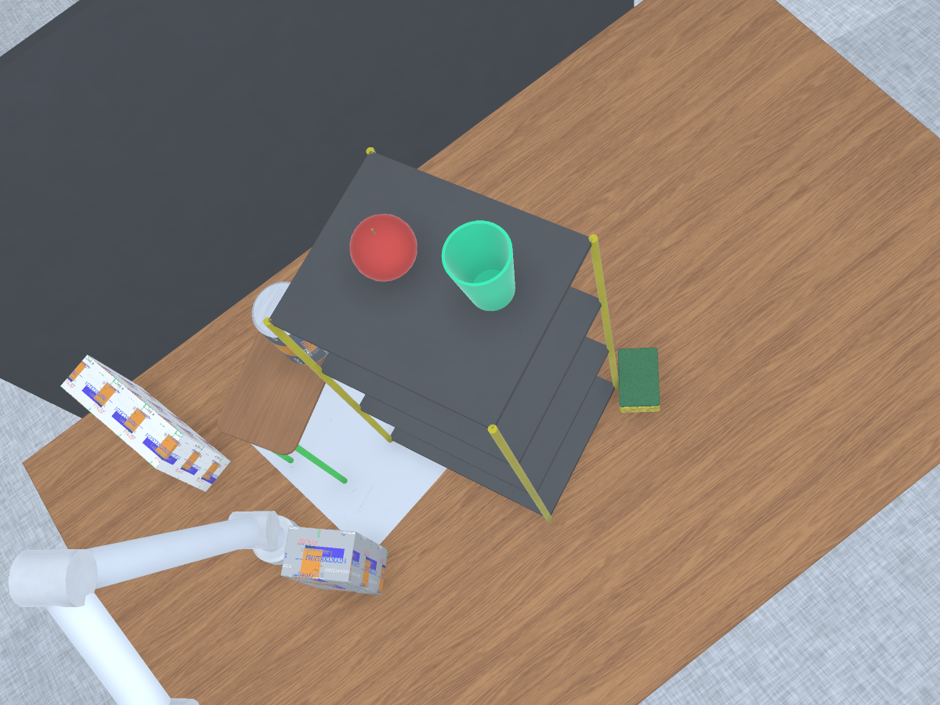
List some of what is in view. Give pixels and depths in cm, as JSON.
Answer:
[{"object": "cup", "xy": [480, 263], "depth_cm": 98.0}, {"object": "sponge", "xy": [638, 380], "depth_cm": 140.4}]

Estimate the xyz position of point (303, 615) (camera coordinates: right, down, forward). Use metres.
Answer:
(-0.241, 0.381, 1.417)

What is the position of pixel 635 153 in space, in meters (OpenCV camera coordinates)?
(0.265, -0.318, 1.567)

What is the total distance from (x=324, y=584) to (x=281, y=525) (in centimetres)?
13.7

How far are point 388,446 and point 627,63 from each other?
74.6 centimetres

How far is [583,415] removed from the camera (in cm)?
143.0

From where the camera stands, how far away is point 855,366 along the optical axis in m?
1.389

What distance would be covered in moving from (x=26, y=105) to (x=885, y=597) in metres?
1.936

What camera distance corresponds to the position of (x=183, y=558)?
1.122 meters

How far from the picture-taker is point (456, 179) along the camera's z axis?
1613 millimetres

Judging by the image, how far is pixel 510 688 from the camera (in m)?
1.330

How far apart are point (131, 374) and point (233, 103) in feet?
2.231

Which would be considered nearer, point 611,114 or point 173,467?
point 173,467

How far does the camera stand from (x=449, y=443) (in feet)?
4.212

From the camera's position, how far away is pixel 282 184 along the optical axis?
185.0 centimetres

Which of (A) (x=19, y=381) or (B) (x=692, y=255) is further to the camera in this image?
(A) (x=19, y=381)

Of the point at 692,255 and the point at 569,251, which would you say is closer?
the point at 569,251

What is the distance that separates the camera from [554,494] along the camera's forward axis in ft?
4.590
